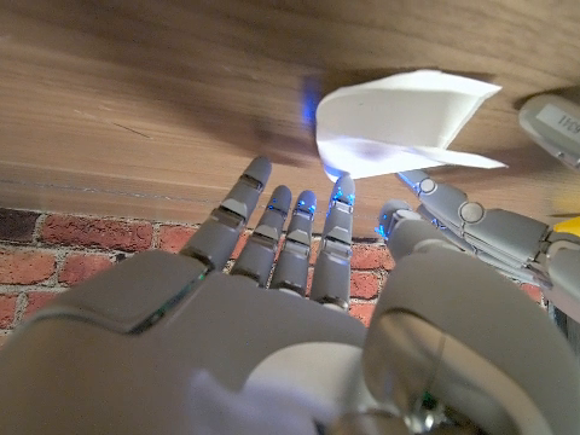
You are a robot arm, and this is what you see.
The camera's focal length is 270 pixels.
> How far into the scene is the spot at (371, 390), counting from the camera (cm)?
Roughly 5 cm.
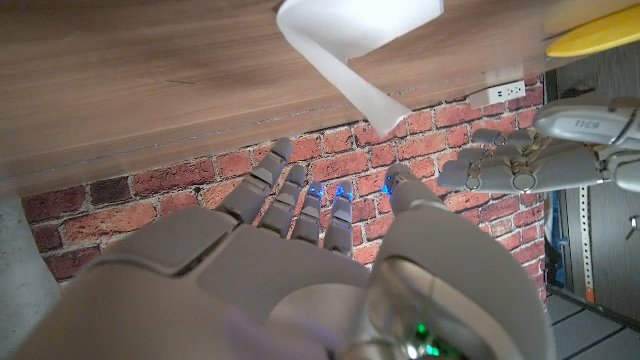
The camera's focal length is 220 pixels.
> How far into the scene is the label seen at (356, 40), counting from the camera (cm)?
Roughly 17 cm.
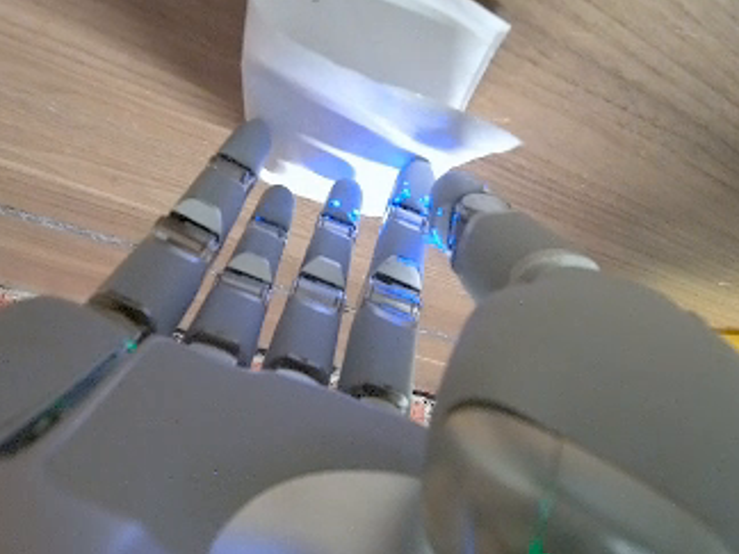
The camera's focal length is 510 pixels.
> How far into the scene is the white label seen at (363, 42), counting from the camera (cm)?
Roughly 13 cm.
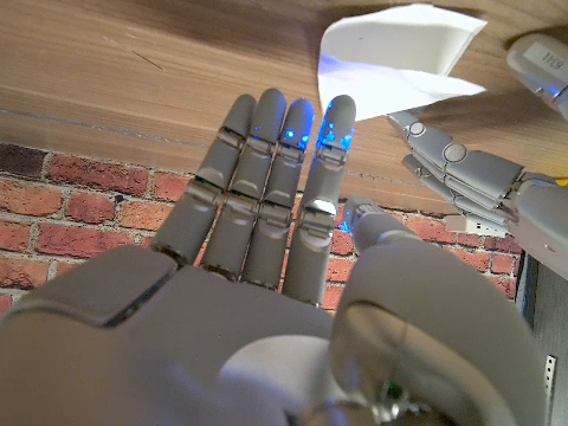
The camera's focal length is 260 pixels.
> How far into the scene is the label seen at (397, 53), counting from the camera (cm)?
Roughly 15 cm.
